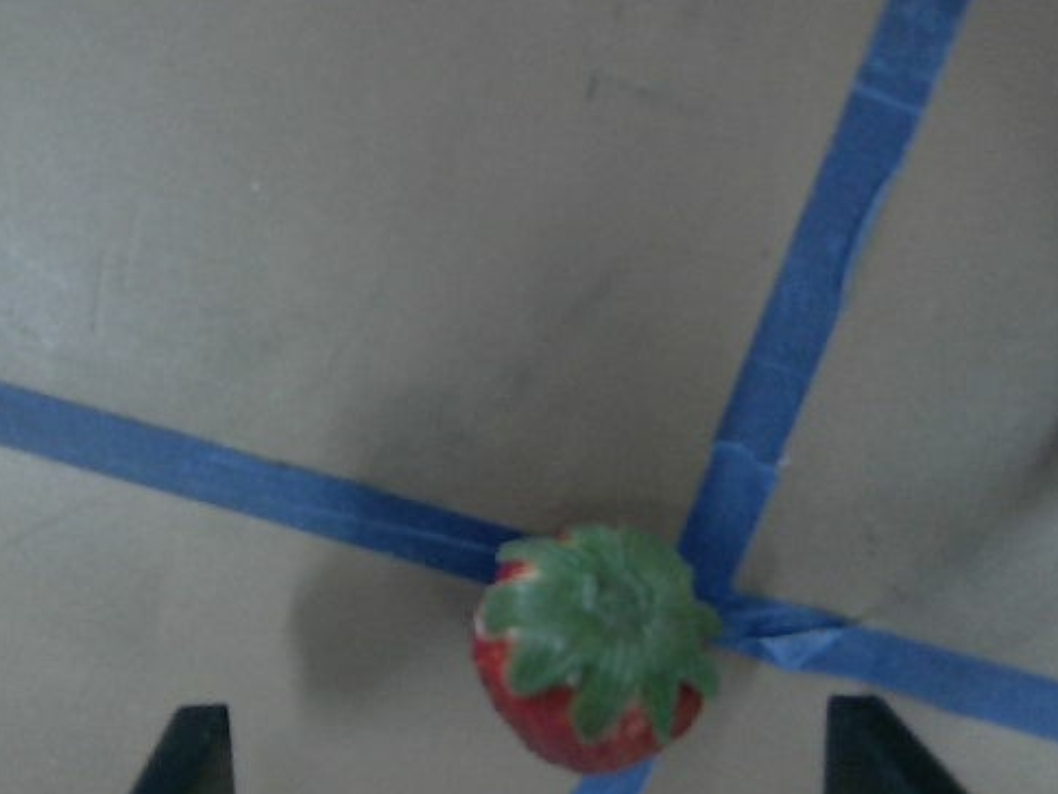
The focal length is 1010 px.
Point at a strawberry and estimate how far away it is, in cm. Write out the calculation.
Pixel: (590, 627)
Edges: (596, 526), (596, 771)
Span in the image = 771 - 526 = 245 px
Actual span: about 3.1 cm
Distance = focal length * actual span / span in the image = 1010 * 3.1 / 245 = 12.8 cm
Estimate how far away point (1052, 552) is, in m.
0.145
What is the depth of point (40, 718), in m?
0.162
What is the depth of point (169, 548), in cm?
15.2
